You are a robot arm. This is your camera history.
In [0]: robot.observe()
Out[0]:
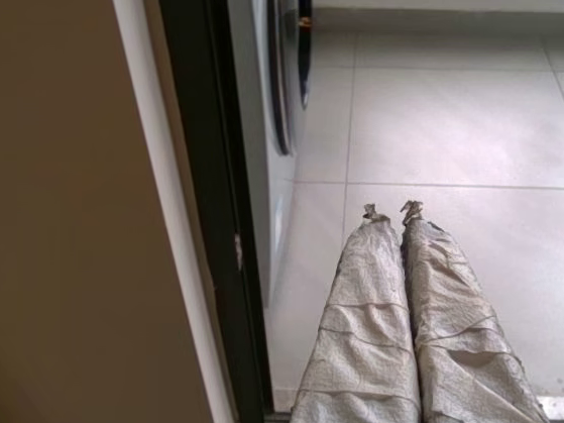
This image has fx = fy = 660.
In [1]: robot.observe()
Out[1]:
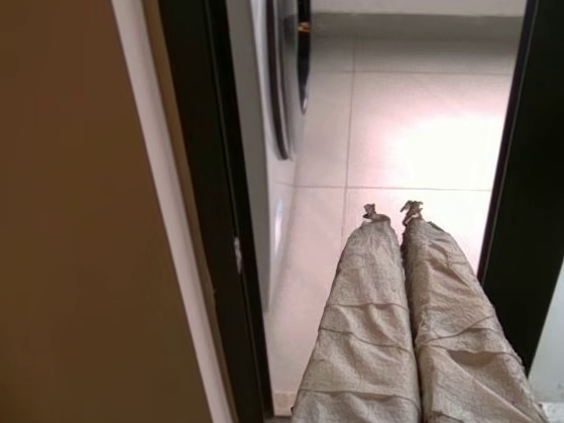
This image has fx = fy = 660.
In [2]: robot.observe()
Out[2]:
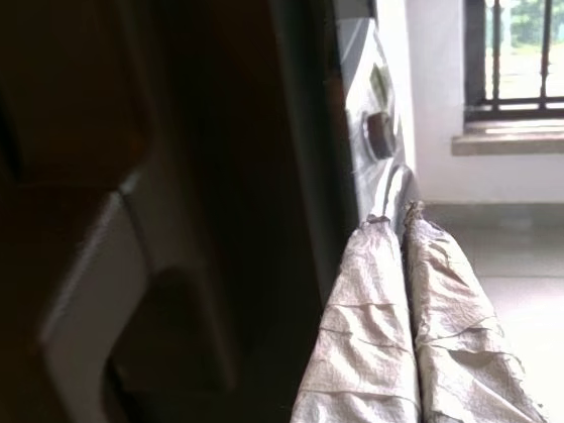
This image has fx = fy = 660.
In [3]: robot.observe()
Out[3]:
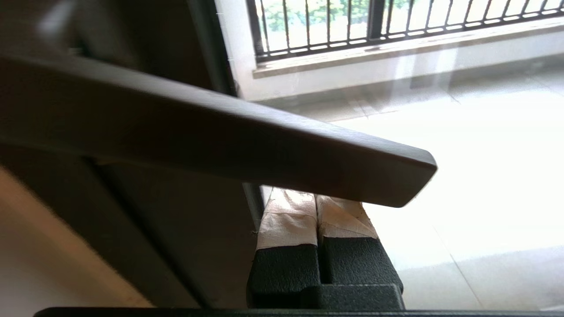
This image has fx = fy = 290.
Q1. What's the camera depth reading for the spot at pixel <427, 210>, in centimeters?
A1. 144.6 centimetres

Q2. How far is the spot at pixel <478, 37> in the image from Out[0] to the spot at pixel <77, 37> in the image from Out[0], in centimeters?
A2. 189.4 centimetres

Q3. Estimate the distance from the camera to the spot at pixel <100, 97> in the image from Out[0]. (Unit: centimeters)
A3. 62.0 centimetres

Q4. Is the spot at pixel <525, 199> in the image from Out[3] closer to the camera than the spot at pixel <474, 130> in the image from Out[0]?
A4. yes

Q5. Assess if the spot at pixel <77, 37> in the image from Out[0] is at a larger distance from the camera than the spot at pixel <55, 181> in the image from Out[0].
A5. no

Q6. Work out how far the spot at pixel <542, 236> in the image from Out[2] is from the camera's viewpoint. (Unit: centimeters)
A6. 194.9 centimetres

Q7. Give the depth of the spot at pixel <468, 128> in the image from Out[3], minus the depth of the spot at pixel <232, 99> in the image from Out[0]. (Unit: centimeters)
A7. 108.3 centimetres

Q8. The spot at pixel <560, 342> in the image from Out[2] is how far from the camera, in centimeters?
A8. 162.4 centimetres

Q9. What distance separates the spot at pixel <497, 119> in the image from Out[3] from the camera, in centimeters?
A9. 185.2 centimetres

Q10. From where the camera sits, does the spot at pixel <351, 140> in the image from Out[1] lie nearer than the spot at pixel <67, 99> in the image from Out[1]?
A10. no

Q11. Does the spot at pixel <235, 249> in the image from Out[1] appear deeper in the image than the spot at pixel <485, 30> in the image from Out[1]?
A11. no

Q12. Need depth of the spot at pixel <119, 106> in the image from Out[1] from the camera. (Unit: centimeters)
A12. 62.1 centimetres

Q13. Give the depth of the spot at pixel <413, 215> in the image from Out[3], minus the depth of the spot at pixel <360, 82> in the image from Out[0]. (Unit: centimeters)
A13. -66.9 centimetres

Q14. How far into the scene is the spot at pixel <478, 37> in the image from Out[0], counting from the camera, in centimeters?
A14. 222.4 centimetres

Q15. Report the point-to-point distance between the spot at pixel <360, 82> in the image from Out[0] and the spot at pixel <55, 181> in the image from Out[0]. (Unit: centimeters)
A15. 152.6 centimetres

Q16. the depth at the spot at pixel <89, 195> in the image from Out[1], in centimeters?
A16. 70.4 centimetres

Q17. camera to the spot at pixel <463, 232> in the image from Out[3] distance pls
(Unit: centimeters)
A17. 134.3 centimetres

